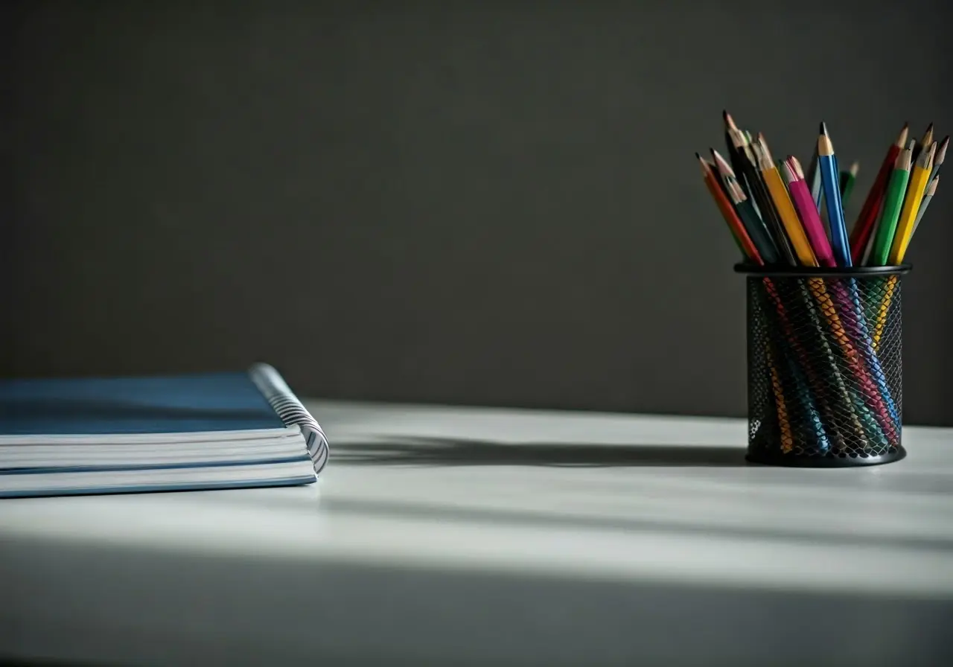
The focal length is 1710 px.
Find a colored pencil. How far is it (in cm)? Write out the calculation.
Pixel: (772, 291)
Opposite edges: (697, 153), (820, 445)
Apparent span = sqrt((820 - 697)^2 + (445 - 153)^2) = 317 px
Actual span: about 16.1 cm
Distance = focal length * actual span / apparent span = 1710 * 16.1 / 317 = 86.8 cm
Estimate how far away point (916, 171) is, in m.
0.851
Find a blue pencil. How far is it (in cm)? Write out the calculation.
Pixel: (833, 197)
Opposite edges: (822, 123), (844, 266)
Apparent span = sqrt((844 - 822)^2 + (266 - 123)^2) = 145 px
Actual span: about 7.2 cm
Distance = focal length * actual span / apparent span = 1710 * 7.2 / 145 = 84.9 cm
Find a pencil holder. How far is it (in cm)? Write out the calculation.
Pixel: (823, 366)
Opposite edges: (822, 269), (827, 465)
Apparent span = sqrt((827 - 822)^2 + (465 - 269)^2) = 196 px
Actual span: about 9.8 cm
Distance = focal length * actual span / apparent span = 1710 * 9.8 / 196 = 85.5 cm
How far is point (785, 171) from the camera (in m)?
0.845
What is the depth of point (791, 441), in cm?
86.3
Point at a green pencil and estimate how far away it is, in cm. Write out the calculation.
Pixel: (891, 208)
Opposite edges: (875, 265), (911, 142)
Apparent span = sqrt((911 - 875)^2 + (265 - 142)^2) = 128 px
Actual span: about 6.4 cm
Distance = focal length * actual span / apparent span = 1710 * 6.4 / 128 = 85.5 cm
